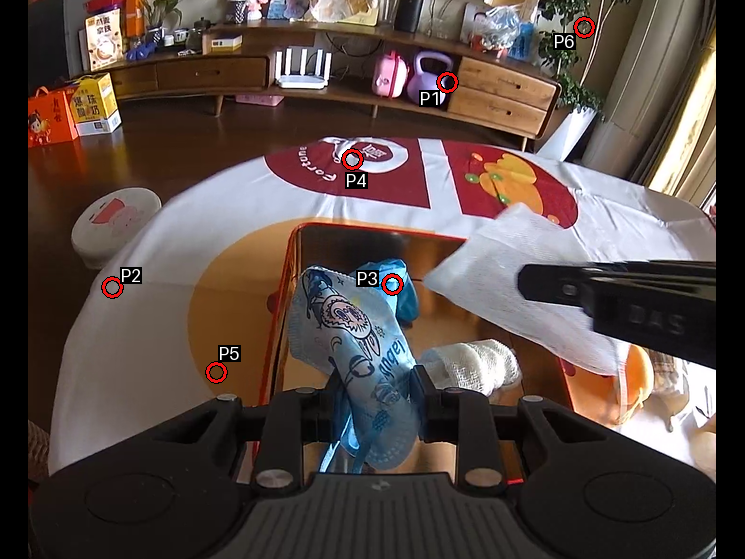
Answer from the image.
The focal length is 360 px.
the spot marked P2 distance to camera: 26.0 centimetres
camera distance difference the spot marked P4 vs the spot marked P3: 19.8 centimetres
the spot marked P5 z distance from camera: 23.0 centimetres
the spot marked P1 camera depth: 144.6 centimetres
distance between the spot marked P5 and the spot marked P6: 201.7 centimetres
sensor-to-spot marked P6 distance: 120.2 centimetres
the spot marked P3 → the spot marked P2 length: 24.8 centimetres
